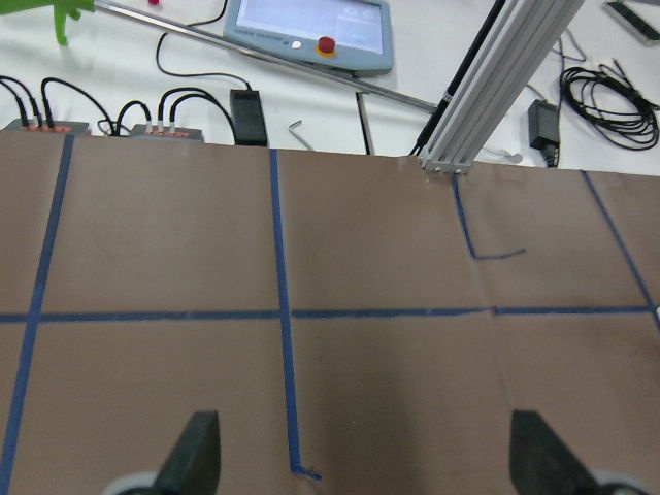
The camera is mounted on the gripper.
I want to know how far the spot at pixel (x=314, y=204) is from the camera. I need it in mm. 591 millimetres.
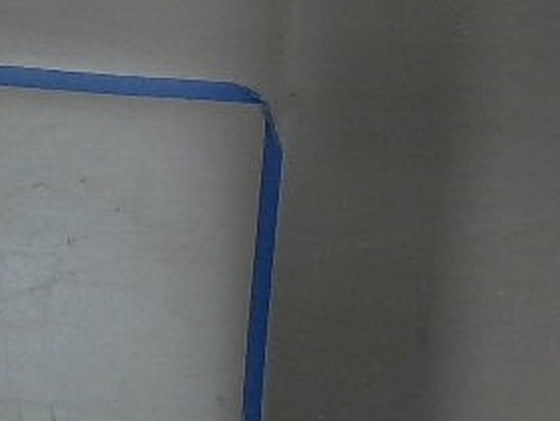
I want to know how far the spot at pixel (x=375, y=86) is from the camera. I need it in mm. 472 millimetres.
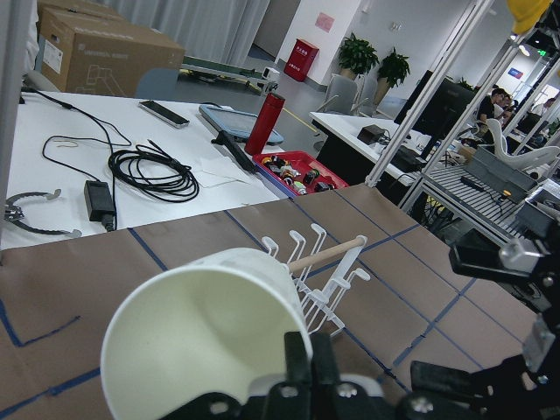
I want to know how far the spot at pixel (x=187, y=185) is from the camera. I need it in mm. 1077 millimetres.
